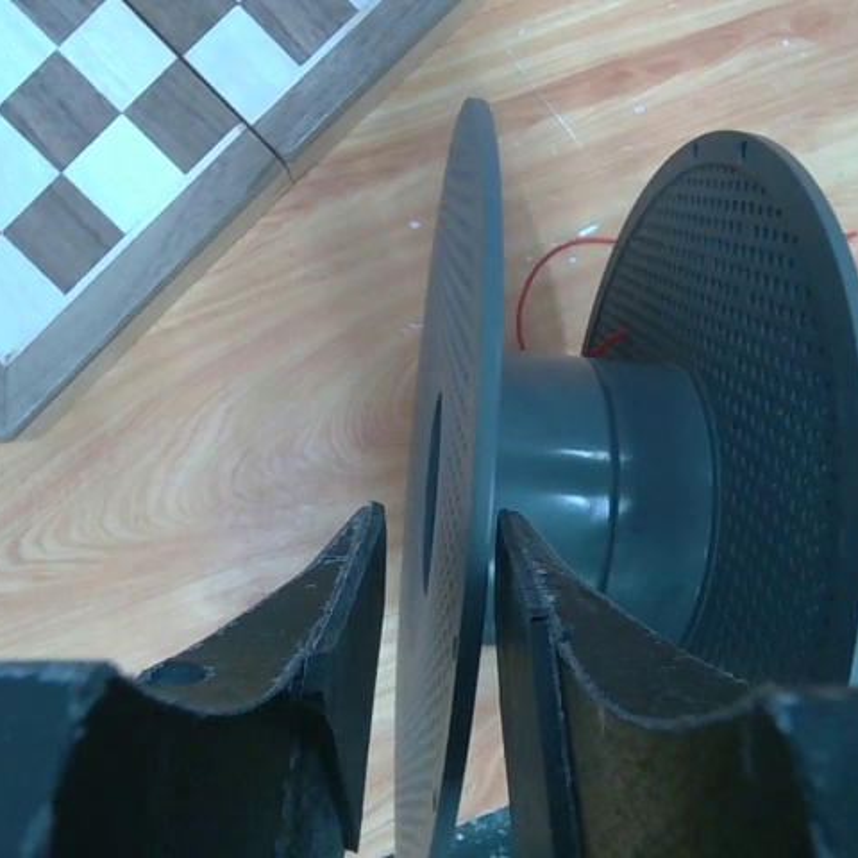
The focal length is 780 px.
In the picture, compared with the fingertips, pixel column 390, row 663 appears lower.
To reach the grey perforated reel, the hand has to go right.
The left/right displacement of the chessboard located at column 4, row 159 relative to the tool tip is 15.3 cm to the left.
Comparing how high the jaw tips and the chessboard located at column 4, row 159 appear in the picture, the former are lower.
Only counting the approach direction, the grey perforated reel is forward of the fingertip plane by 3.5 cm.
